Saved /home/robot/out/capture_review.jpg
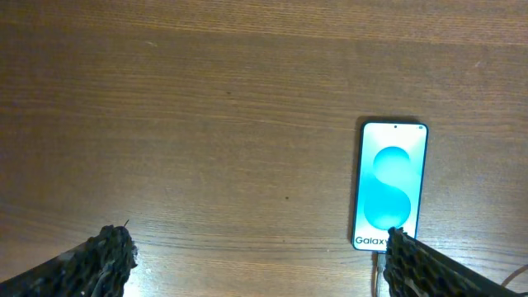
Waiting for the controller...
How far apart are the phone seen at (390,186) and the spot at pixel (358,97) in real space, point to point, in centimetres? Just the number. 11.2
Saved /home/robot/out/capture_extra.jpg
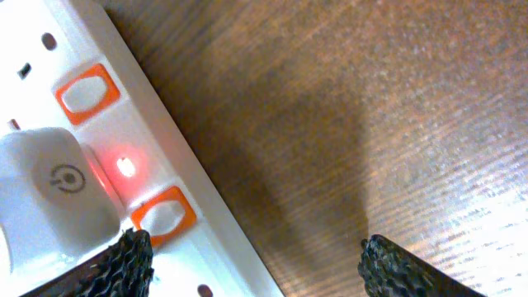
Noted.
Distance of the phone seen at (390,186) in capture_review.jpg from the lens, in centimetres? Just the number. 31.9
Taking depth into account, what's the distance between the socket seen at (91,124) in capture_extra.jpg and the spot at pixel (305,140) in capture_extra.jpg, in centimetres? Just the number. 8.0
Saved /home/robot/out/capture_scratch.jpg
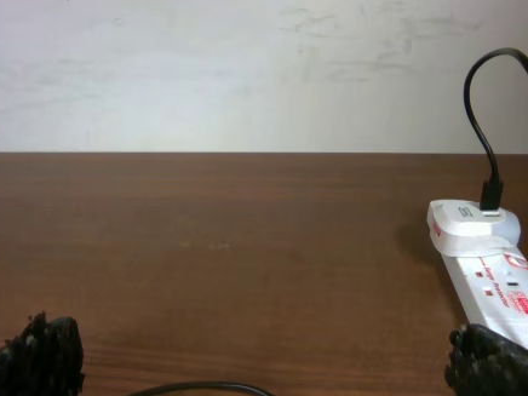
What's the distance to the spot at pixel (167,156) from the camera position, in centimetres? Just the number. 63.2
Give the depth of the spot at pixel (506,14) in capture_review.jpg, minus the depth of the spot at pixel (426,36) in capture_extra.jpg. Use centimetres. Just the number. 21.5
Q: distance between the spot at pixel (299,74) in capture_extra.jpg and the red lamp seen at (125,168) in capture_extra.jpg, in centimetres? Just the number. 7.2
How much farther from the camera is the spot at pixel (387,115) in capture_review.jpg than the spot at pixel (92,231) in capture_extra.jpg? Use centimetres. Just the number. 24.1
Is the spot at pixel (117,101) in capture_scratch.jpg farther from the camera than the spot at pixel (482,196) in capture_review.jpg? Yes.
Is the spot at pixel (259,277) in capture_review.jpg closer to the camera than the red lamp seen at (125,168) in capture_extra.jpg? No.
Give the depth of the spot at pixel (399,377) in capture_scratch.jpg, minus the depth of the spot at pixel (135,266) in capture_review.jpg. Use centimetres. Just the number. -7.5
